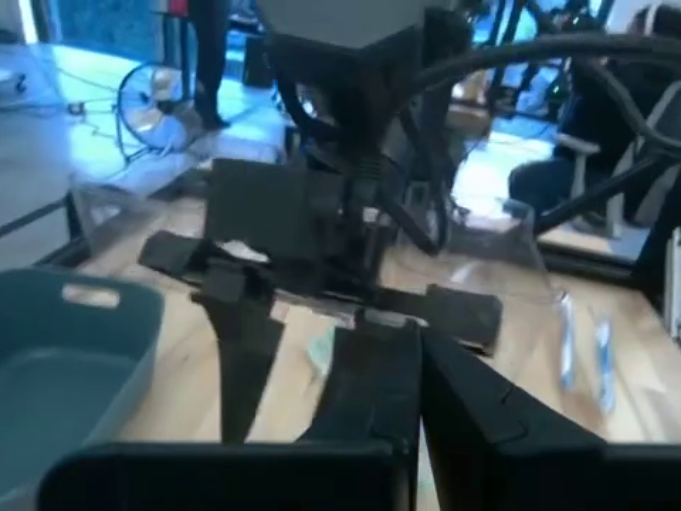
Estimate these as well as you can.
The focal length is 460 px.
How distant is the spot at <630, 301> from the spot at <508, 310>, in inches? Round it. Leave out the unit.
8
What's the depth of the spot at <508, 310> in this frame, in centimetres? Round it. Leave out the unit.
57
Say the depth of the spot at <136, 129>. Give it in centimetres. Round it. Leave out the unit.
323
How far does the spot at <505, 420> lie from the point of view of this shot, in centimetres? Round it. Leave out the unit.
6
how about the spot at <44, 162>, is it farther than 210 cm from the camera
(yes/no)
Yes.
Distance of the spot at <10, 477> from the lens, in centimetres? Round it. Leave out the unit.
32
